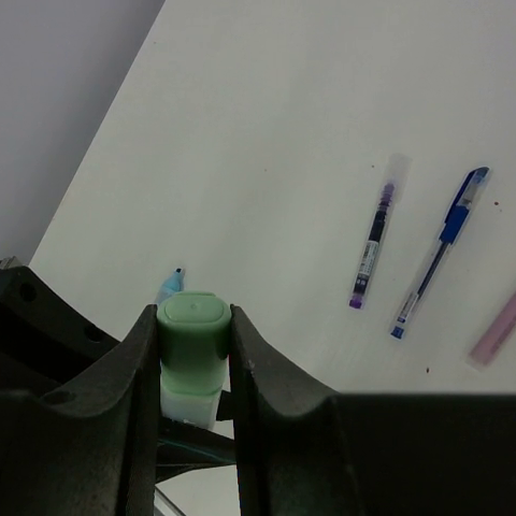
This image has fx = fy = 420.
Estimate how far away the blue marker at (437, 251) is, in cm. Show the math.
Actual size ≈ 14.8 cm
Edge pixels: (393, 336), (482, 168)
Apparent size = √((482 − 393)² + (336 − 168)²) = 190 px
Depth = focal length × actual size ÷ apparent size = 420 × 14.8 ÷ 190 = 32.7 cm
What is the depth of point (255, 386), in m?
0.081
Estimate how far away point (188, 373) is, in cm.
14.2
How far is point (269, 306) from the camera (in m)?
0.394
